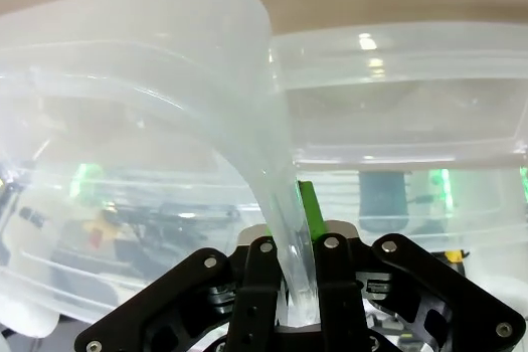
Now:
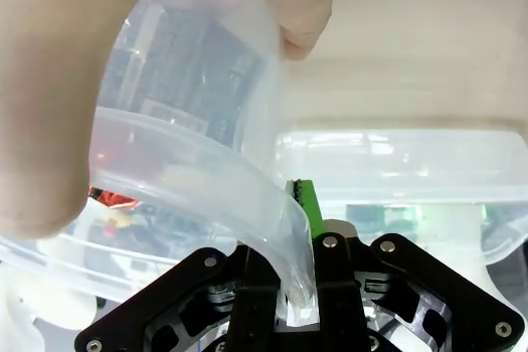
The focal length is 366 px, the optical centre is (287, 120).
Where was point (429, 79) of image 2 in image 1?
out of view
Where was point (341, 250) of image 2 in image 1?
on the gripper
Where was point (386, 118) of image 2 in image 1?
[391, 7]
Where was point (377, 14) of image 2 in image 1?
out of view
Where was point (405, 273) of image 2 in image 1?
on the gripper
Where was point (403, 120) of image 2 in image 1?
[415, 10]
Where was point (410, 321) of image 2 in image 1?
on the gripper
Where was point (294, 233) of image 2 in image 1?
moved
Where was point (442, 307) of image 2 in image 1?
on the gripper
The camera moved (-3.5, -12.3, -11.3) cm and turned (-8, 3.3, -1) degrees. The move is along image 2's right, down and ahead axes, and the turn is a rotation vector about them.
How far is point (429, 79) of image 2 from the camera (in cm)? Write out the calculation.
Same point in image 1: out of view, so can't triangulate
Depth by eye ≈ 32.6 cm
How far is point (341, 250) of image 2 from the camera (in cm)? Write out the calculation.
Same point in image 1: it moves with the camera, so can't triangulate
Depth by eye ≈ 10.5 cm
